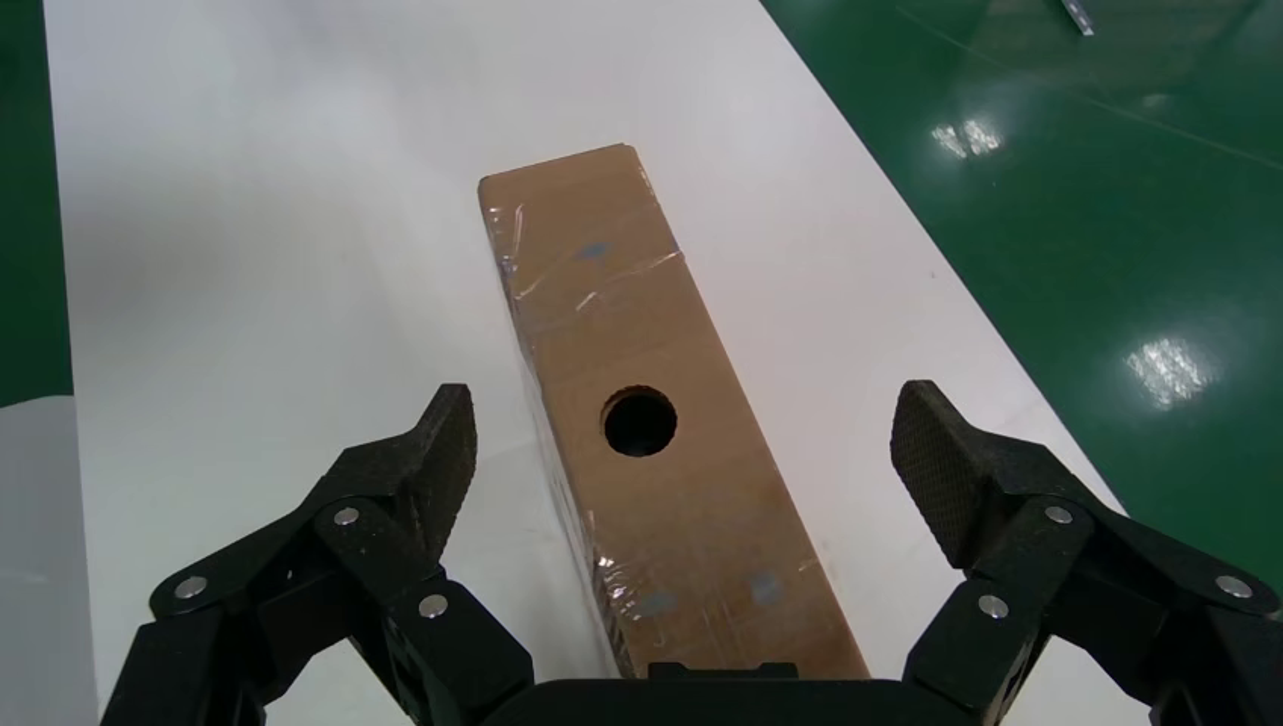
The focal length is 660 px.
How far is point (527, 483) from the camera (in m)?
0.40
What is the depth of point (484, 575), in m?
0.38
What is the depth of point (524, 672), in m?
0.07
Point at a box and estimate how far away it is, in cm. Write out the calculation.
Position in the image: (651, 439)
Endpoints: (556, 479), (744, 398)
Apparent size = sqrt((744 - 556)**2 + (479 - 398)**2) = 205 px
Actual size ~ 5.0 cm
Distance from the camera = focal length * actual size / apparent size = 660 * 5.0 / 205 = 16.1 cm
